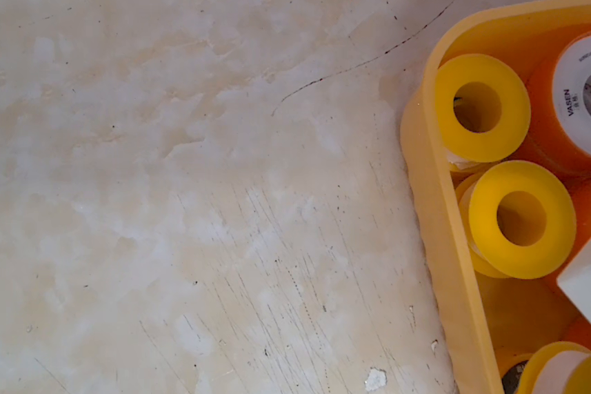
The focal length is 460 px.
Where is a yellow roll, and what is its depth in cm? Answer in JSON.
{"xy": [481, 96], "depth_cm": 26.0}
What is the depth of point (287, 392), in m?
0.258
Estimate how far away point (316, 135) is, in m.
0.286
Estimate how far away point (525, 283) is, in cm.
27.5
